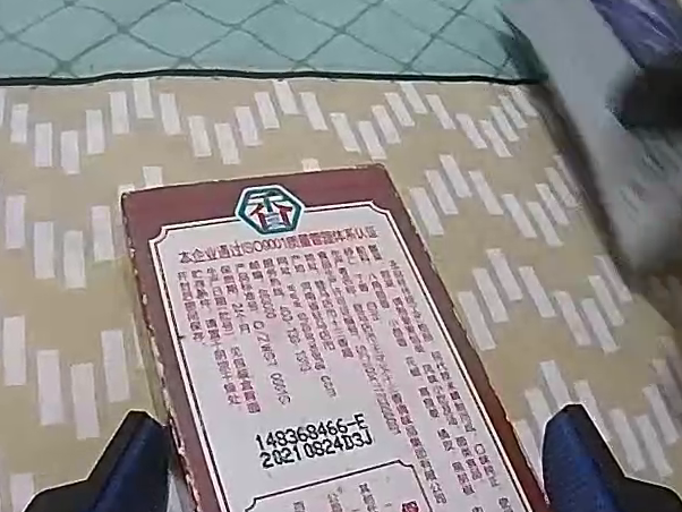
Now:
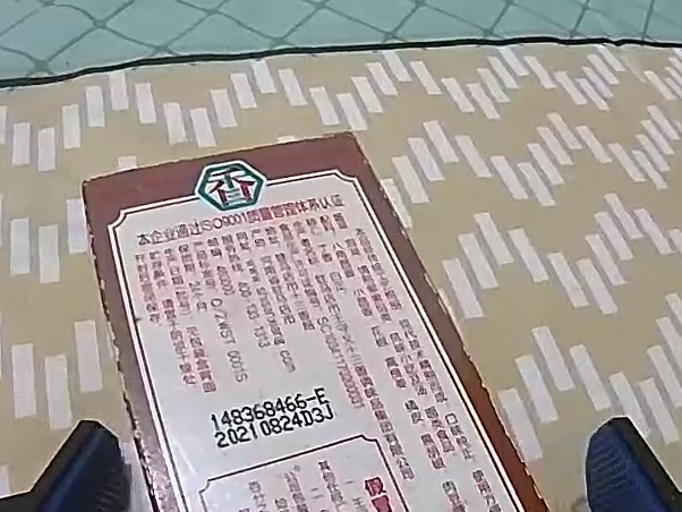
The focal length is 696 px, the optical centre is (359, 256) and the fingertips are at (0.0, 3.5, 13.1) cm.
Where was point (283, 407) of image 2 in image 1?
[325, 431]
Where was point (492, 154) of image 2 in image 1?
[503, 192]
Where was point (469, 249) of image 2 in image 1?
[482, 283]
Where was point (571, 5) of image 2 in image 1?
[575, 48]
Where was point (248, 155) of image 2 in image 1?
[286, 180]
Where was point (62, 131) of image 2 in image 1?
[86, 136]
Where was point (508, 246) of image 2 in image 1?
[518, 282]
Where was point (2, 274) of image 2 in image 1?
[26, 277]
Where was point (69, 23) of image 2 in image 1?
[92, 25]
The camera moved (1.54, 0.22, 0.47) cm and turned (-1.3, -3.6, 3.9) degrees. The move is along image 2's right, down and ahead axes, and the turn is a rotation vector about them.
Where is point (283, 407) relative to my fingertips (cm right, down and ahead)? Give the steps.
In image 1: (325, 431)
Lens distortion: small
Corrected for the turn = (325, 431) rotated by (1.3, 3.6, -3.9) degrees = (380, 415)
Shift in x = 380 − 283 = 97 px
Pixels from centre = 380 − 359 = 21 px
Depth = (focal length × move right − pixels from centre × move ahead) / shift = (696 × 1.54 − 21 × 0.47) / 97 = (1071.84 − 9.87) / 97 = 1061.97 / 97 = 10.9 cm
Right of the camera = (x − centre x) × depth / focal length = (283 − 359) × 10.9 / 696 = -1.2 cm
Down from the camera = (y − centre y) × depth / focal length = (407 − 256) × 10.9 / 696 = 2.4 cm
Offset = (right, down, depth) − fingertips = (-1.2, 2.4, 10.9) − (0.0, 3.5, 13.1) = (-1.2, -1.1, -2.2) cm
Between the fingers? maybe
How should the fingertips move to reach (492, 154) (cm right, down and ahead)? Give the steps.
In image 1: (503, 192)
Lens distortion: small
Corrected for the turn = (503, 192) rotated by (1.3, 3.6, -3.9) degrees = (544, 164)
Shift in x = 544 − 492 = 52 px
Pixels from centre = 544 − 359 = 185 px
Depth = (focal length × move right − pixels from centre × move ahead) / shift = (696 × 1.54 − 185 × 0.47) / 52 = (1071.84 − 86.95) / 52 = 984.89 / 52 = 18.9 cm
Right of the camera = (x − centre x) × depth / focal length = (492 − 359) × 18.9 / 696 = 3.6 cm
Down from the camera = (y − centre y) × depth / focal length = (154 − 256) × 18.9 / 696 = -2.8 cm
Offset = (right, down, depth) − fingertips = (3.6, -2.8, 18.9) − (0.0, 3.5, 13.1) = (3.6, -6.3, 5.8) cm
Between the fingers? no
